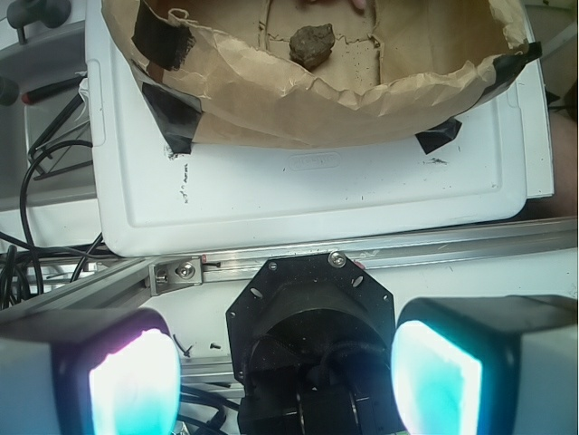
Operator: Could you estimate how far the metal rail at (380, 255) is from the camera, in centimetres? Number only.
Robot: 29
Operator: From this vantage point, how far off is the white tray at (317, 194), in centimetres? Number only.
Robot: 29
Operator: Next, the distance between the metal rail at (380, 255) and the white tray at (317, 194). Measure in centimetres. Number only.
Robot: 9
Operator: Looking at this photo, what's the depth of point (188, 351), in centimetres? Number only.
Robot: 31
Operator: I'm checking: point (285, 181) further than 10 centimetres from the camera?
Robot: yes
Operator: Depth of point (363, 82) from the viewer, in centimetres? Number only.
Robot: 28
